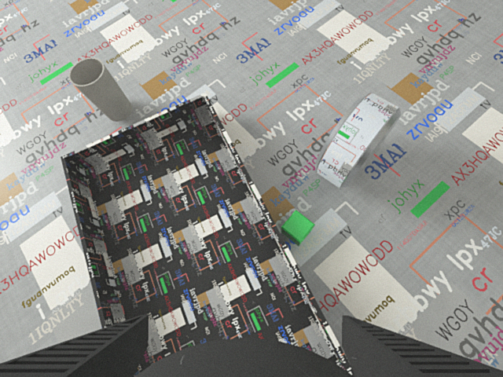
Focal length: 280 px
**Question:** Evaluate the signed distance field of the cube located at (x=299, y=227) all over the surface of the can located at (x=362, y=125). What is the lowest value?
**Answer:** 4.0 cm.

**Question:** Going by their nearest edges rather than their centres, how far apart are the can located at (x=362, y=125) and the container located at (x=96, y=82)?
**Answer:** 23.2 cm.

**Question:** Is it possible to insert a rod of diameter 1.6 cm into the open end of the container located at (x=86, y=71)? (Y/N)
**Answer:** Y.

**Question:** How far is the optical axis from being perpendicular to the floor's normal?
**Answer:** 69 degrees.

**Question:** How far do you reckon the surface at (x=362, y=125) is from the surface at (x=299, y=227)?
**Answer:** 10.2 cm.

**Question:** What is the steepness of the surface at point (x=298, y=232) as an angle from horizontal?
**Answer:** 1 degree.

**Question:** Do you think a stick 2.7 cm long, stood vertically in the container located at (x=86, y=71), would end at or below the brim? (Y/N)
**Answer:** Y.

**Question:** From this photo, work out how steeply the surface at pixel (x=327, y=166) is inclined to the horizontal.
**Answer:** 77 degrees.

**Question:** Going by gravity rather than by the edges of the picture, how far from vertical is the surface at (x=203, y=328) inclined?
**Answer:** 90 degrees.

